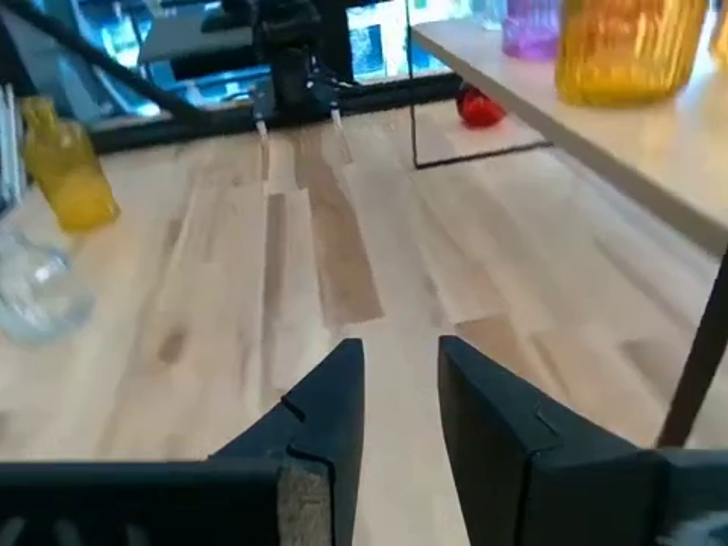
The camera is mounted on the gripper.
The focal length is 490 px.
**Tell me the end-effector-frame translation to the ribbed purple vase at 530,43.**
right: 0.10 m, then up: 0.08 m, then forward: 0.25 m

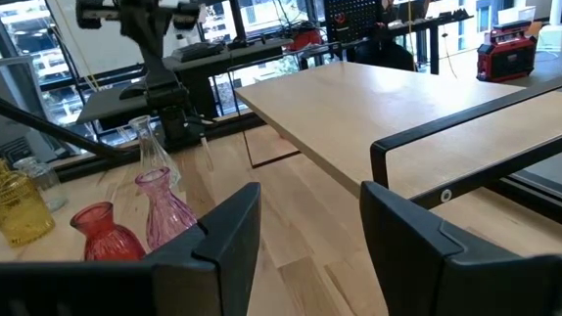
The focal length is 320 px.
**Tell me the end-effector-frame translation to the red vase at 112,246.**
left: 0.17 m, then down: 0.14 m, then forward: 0.15 m

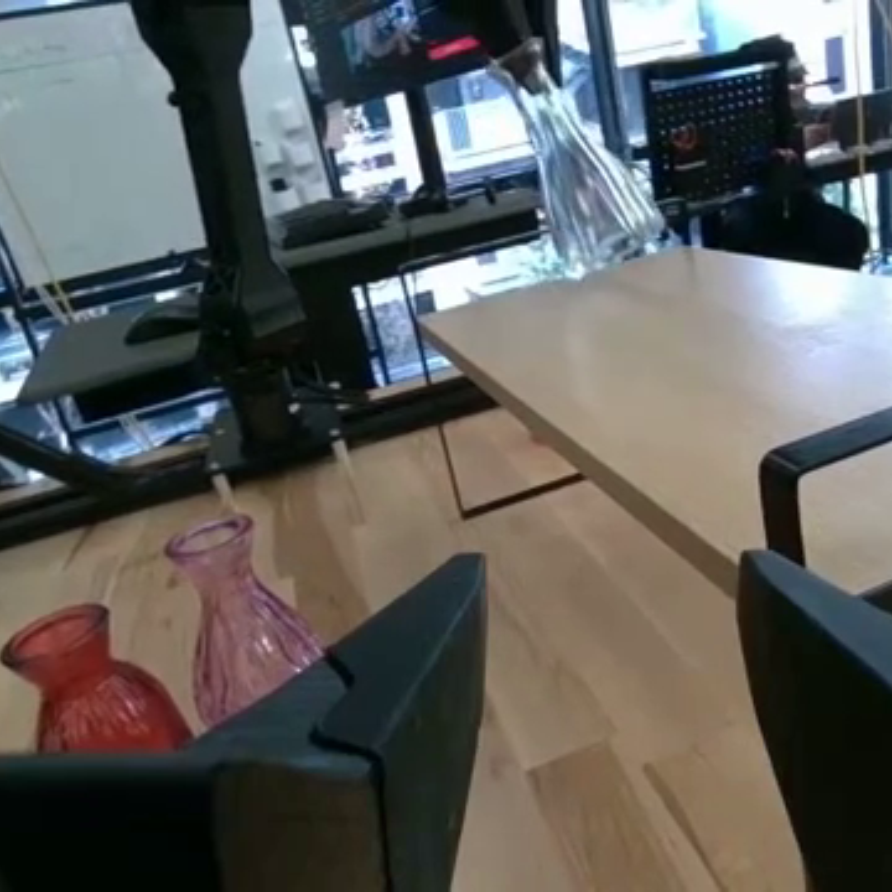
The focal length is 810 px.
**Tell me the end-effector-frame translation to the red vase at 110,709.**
left: 0.17 m, then down: 0.14 m, then forward: 0.15 m

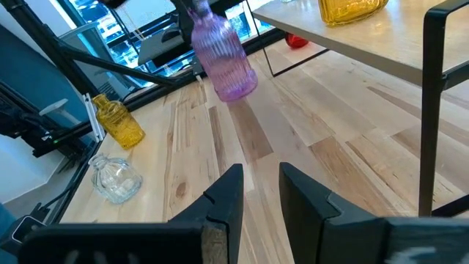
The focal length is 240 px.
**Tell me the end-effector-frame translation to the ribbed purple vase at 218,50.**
left: 0.04 m, then up: 0.05 m, then forward: 0.23 m

